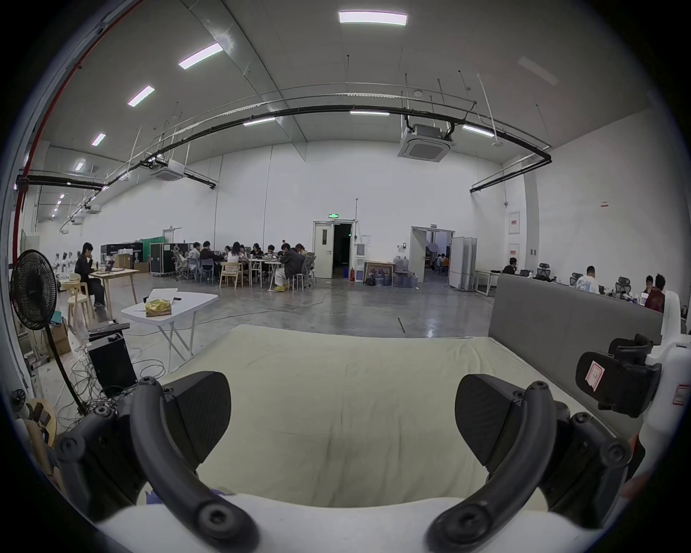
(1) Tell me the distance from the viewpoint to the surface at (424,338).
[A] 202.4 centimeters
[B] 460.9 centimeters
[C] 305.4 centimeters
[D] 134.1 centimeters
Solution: D
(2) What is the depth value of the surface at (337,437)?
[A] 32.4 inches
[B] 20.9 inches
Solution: B
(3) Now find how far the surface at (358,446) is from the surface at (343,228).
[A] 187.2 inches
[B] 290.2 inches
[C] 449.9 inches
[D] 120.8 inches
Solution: B
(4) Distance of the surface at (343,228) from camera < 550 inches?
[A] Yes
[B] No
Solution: A
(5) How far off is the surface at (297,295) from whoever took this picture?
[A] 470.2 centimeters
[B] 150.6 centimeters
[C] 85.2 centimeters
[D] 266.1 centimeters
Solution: A
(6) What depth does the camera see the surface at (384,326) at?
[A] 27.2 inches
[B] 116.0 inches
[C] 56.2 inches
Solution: B
